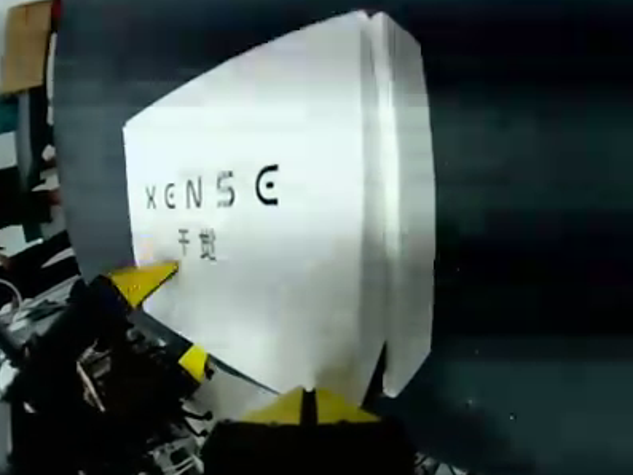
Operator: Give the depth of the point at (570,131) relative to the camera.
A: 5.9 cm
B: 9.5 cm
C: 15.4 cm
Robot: B
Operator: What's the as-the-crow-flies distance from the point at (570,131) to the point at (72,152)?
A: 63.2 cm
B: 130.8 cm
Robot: A
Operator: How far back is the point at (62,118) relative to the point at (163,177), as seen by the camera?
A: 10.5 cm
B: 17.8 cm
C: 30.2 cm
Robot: C
